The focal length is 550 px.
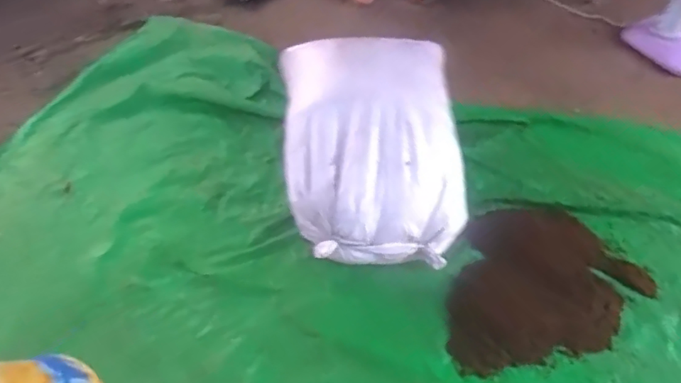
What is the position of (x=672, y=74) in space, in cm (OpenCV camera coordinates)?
(131.0, -46.5, 221.8)

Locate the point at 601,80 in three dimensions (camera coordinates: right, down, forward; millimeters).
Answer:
(1055, -454, 2269)

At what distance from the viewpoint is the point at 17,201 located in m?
1.727

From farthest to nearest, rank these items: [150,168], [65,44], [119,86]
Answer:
[65,44] → [119,86] → [150,168]

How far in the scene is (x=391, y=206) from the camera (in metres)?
1.581

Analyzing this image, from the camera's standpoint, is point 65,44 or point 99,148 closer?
point 99,148

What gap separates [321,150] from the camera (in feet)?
5.263

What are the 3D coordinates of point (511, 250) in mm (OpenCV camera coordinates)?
(473, 162, 1573)

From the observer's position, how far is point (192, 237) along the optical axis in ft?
5.450

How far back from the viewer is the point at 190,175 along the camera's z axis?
1.782 meters

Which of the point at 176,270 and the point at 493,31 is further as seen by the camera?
the point at 493,31

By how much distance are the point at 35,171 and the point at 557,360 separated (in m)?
1.682

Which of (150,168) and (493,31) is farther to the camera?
(493,31)

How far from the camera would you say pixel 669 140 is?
6.327 feet

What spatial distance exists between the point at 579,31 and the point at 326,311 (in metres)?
1.571

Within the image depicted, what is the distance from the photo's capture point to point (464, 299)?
1.523m

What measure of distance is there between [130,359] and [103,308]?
0.570ft

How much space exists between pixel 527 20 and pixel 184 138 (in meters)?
1.501

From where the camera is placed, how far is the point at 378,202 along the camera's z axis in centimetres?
156.8

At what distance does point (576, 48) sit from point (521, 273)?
3.847ft

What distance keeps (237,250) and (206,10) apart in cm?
146.7

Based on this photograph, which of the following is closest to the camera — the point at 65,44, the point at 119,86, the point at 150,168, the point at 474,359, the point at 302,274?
the point at 474,359

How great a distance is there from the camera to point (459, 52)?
239.1 cm
